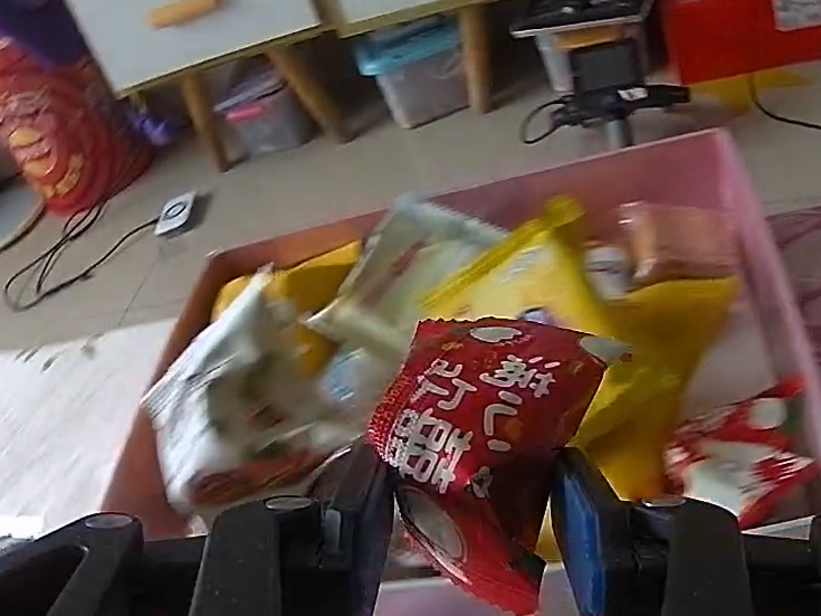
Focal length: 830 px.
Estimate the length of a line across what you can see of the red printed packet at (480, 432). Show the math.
Physical span ≈ 4.6 cm
Endpoints: (436, 565), (519, 320)
Span in the image = sqrt((519 - 436)^2 + (565 - 320)^2) = 259 px
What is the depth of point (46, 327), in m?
1.126
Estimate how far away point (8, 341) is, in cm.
113.6
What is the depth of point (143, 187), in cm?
136.0
